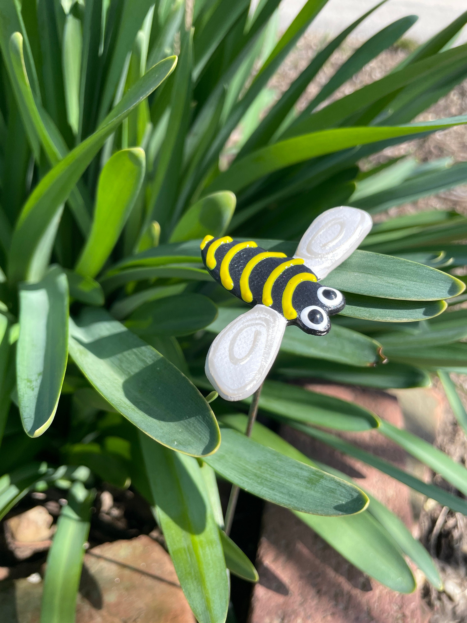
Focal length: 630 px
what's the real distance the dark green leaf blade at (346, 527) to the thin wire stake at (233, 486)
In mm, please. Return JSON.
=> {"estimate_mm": 76}
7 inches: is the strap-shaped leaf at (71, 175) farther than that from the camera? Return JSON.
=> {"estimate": true}
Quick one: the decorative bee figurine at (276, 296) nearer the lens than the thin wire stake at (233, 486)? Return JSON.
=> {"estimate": true}
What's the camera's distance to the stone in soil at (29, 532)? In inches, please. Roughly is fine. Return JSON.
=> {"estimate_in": 15}
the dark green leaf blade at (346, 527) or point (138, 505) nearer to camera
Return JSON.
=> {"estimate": "dark green leaf blade at (346, 527)"}
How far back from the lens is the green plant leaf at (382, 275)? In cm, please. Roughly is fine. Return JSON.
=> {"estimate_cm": 26}
